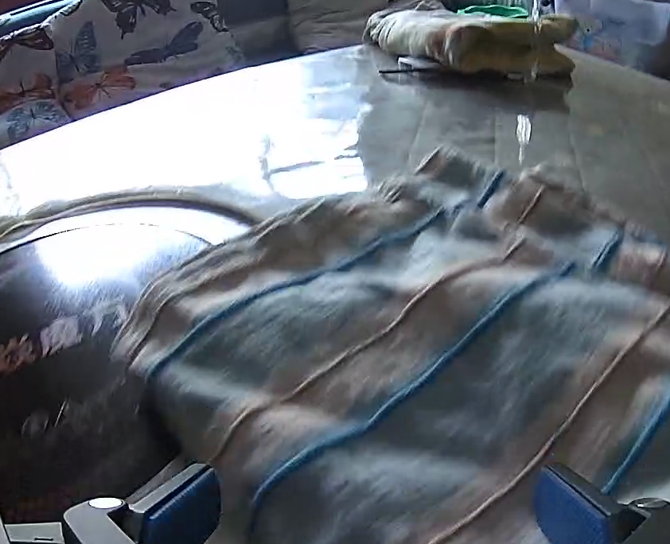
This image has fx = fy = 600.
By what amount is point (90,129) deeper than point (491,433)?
0.349 meters

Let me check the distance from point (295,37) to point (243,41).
0.188 meters

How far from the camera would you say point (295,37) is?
2.025 meters

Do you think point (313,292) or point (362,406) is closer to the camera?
Point (362,406)

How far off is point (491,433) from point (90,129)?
0.479 meters

